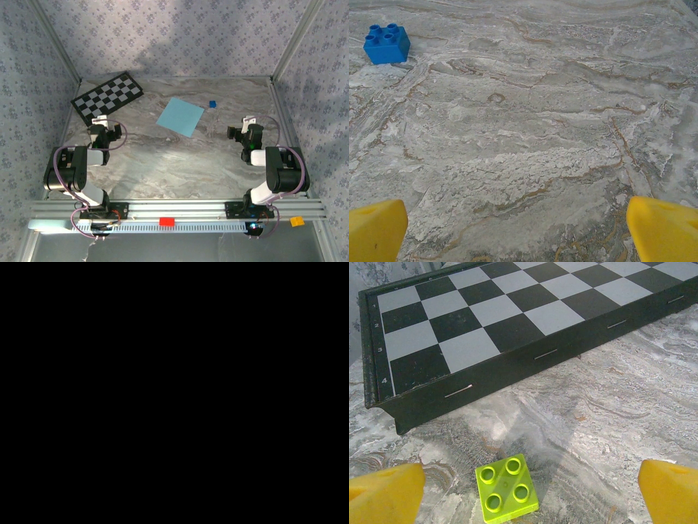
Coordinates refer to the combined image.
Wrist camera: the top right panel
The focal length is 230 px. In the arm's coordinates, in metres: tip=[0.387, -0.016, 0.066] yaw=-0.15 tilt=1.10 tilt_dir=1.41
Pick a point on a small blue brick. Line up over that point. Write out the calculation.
Small blue brick: at (386, 43)
Where the gripper would land: (517, 235)
Offset right in the picture ≈ -0.118 m
Offset up in the picture ≈ 0.157 m
Picture right, in the arm's axes = (cos(yaw), sin(yaw)) = (cos(-0.15), sin(-0.15)) = (0.989, -0.149)
Picture up, in the arm's axes = (-sin(yaw), cos(yaw)) = (0.149, 0.989)
Move = offset right × picture right + offset up × picture up = -0.118 × (0.989, -0.149) + 0.157 × (0.149, 0.989) = (-0.093, 0.173) m
Target = tip + move = (0.387, -0.016) + (-0.093, 0.173) = (0.294, 0.157) m
Length of the move = √((-0.093)² + 0.173²) = 0.196 m
Lined up before the move (within 0.02 m)? 0.196 ≥ 0.02, so no
